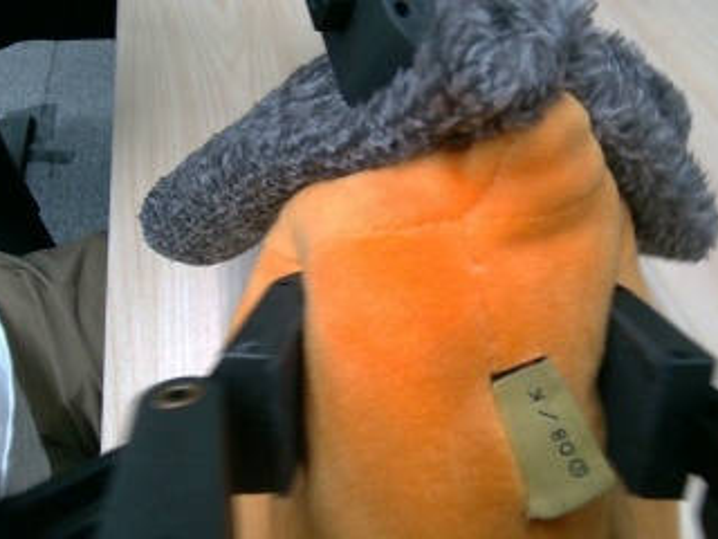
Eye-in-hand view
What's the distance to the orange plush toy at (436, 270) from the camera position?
About 69 mm.

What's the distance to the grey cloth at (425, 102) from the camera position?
About 65 mm.

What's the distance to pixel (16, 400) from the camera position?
About 271 mm.

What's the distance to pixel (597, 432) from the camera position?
About 73 mm.

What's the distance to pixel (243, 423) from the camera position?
About 70 mm.

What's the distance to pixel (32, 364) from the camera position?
About 293 mm.

